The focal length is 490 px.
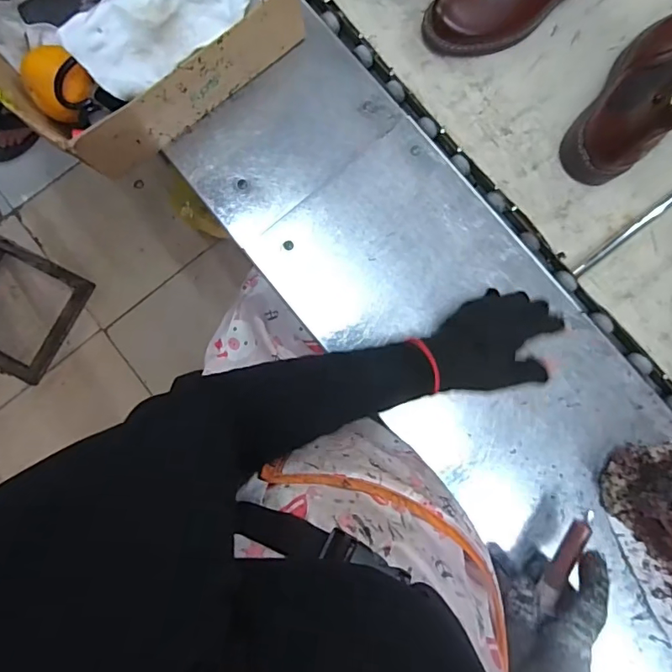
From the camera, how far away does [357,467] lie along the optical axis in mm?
401

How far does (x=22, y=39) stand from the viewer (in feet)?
1.463

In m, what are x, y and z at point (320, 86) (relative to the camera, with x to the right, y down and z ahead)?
(-0.018, -0.274, 0.512)

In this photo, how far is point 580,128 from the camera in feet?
1.679

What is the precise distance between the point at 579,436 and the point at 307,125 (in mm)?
423

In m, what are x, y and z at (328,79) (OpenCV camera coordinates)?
(-0.008, -0.281, 0.511)

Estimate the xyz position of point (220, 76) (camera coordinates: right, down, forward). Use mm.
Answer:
(-113, -253, 453)

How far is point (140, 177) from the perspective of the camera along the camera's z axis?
1180mm

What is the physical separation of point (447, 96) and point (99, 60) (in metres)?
0.365

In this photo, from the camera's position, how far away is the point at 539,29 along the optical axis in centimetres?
54.2

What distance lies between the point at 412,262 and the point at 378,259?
0.035 m

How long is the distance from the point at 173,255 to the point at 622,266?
993mm

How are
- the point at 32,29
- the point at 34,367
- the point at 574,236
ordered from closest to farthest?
the point at 32,29 → the point at 574,236 → the point at 34,367

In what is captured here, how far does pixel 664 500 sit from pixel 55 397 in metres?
1.202

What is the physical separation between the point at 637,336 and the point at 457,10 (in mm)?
402

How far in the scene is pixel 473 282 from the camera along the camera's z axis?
20.06 inches

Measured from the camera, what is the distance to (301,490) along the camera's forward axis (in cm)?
37.8

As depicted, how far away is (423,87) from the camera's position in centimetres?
54.1

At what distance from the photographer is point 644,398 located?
51.4cm

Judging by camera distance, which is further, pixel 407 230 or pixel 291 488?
pixel 407 230

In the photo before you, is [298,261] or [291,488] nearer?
[291,488]

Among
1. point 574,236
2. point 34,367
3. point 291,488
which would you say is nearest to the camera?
point 291,488
